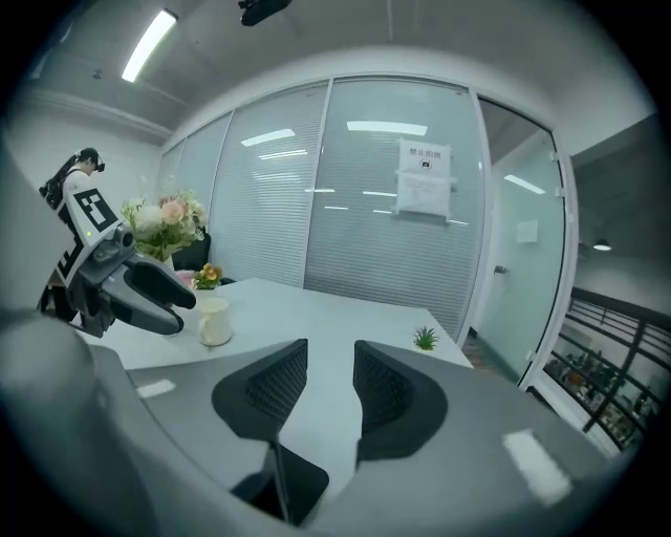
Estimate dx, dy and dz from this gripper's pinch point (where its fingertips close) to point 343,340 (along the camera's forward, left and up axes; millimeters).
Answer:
(305, -32, -154)

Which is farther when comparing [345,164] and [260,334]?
[345,164]

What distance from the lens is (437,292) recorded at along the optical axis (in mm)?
836

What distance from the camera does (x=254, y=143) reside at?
1049mm

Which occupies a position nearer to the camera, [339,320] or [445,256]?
[339,320]

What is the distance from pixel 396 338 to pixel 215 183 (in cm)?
182.7

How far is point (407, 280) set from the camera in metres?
0.875

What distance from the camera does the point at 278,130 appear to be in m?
0.981

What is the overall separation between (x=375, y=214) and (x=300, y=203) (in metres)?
0.489

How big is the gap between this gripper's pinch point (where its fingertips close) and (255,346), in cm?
32.1

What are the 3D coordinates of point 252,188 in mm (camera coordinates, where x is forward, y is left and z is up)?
(1086, 642, 601)

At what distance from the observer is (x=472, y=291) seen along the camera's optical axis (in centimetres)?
77.4

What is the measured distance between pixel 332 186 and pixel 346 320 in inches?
31.11

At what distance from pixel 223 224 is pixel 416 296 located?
5.224 feet

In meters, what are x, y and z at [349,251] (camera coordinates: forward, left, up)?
(0.945, -0.091, 0.084)

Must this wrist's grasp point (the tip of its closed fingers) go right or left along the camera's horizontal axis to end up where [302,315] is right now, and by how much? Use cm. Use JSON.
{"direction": "left", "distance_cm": 10.4}

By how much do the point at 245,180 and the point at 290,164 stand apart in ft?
1.411

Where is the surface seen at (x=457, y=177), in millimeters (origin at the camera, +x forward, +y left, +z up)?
(726, -728, 517)

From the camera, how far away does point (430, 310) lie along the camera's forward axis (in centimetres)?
85.5

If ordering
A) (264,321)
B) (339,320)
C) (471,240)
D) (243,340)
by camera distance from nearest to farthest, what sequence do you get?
1. (243,340)
2. (264,321)
3. (339,320)
4. (471,240)

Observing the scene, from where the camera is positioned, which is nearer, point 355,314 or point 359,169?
point 355,314

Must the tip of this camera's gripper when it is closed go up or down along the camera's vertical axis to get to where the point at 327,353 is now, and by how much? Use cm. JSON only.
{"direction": "down", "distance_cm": 15.9}

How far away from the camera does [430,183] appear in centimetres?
76.9

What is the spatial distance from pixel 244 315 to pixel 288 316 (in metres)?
0.147

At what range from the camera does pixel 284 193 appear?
3.329ft

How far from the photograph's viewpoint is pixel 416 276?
0.859 m

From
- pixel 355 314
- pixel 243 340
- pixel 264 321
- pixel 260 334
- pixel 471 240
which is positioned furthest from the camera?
pixel 471 240
